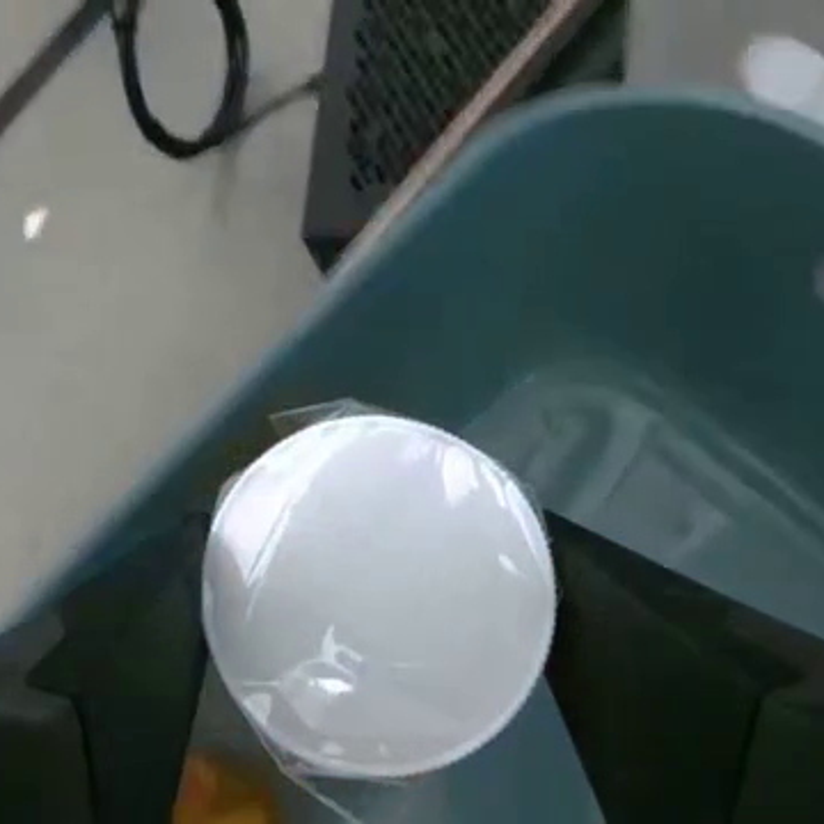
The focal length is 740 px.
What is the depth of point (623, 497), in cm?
16.0
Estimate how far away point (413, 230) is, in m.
0.107
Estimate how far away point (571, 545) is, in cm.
9.2
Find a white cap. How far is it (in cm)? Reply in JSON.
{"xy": [376, 587], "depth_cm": 9.3}
